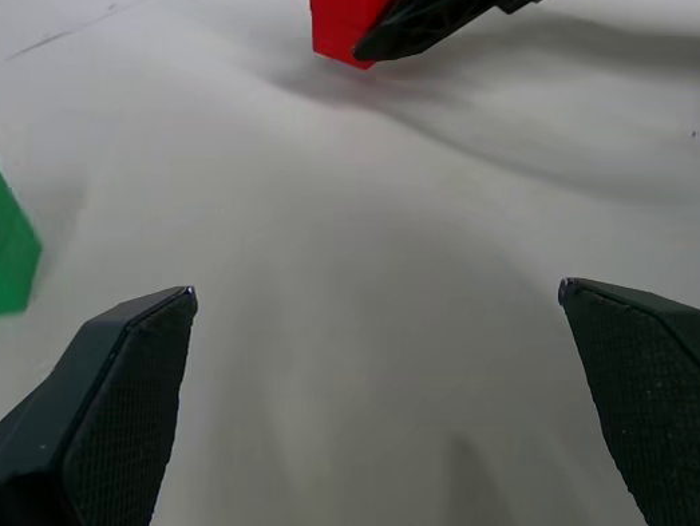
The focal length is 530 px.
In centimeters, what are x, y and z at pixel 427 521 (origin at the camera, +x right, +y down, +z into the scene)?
(1.7, 5.7, 11.4)

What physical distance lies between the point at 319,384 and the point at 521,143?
13.7cm

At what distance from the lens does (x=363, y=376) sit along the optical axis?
139mm

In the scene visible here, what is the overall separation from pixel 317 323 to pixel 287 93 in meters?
0.132

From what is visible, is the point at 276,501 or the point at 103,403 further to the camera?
the point at 276,501

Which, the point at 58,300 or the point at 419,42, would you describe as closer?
the point at 58,300

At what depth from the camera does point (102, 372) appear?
0.214ft

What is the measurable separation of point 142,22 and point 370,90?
151 mm

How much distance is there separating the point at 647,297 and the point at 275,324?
0.095m

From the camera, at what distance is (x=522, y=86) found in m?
0.247

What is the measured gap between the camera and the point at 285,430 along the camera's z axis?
0.415ft

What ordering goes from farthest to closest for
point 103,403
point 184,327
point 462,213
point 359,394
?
point 462,213
point 359,394
point 184,327
point 103,403

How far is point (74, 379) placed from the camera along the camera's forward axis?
0.064 metres

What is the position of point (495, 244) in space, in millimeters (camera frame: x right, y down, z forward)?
(48, -6, 176)

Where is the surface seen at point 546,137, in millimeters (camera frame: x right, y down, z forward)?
(81, -52, 220)

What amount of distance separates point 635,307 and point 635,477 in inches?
1.00

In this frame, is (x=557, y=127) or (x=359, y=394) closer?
(x=359, y=394)

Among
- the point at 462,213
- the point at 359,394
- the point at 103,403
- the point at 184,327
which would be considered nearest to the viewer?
the point at 103,403

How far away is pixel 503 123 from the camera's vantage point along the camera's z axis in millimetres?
226

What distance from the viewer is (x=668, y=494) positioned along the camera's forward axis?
7.1 cm

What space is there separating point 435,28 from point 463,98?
43mm

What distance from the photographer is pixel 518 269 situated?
167 mm

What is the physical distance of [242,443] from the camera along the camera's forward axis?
122 millimetres
